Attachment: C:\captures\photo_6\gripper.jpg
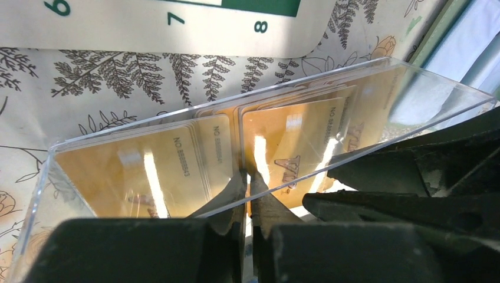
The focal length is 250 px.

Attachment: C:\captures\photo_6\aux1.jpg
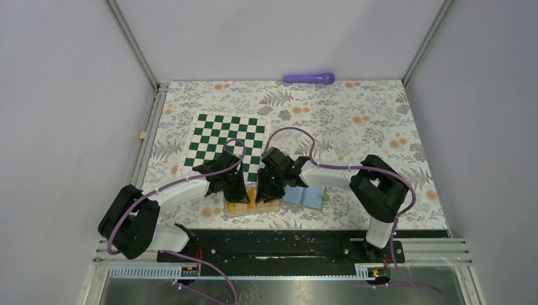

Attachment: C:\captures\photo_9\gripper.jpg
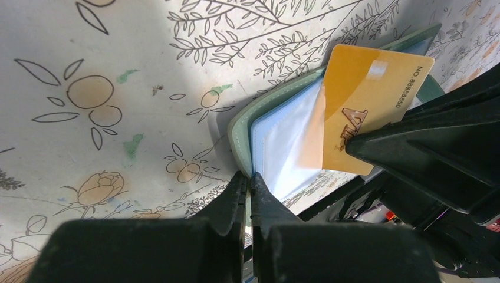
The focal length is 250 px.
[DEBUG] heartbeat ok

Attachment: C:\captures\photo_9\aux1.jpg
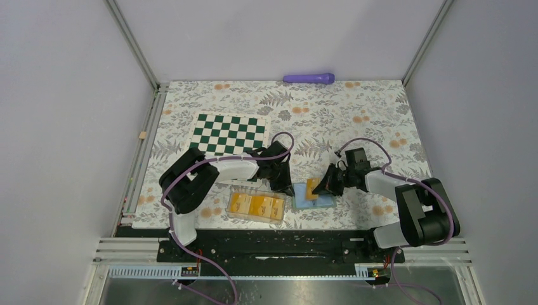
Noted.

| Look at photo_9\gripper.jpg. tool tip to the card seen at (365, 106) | 7.9 cm |
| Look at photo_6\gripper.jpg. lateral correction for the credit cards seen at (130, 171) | left |
